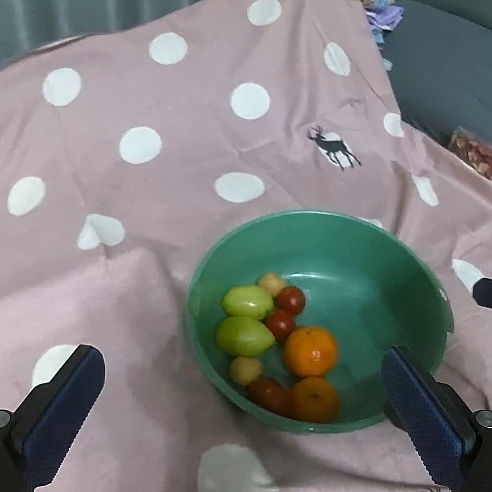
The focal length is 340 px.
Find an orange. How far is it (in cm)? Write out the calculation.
Position in the image: (309, 349)
Opposite edges: (283, 351), (338, 351)
Size in the image = 338 - 283 = 55 px
Physical size: about 4.6 cm
Depth = focal length * physical size / size in the image = 340 * 4.6 / 55 = 28.4 cm
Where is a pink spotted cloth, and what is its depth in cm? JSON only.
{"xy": [87, 175], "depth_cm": 47.0}
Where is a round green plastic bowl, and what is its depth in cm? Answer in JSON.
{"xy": [371, 292], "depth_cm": 32.8}
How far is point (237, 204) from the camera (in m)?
0.44
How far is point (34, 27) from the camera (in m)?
0.64
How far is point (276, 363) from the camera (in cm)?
28.8
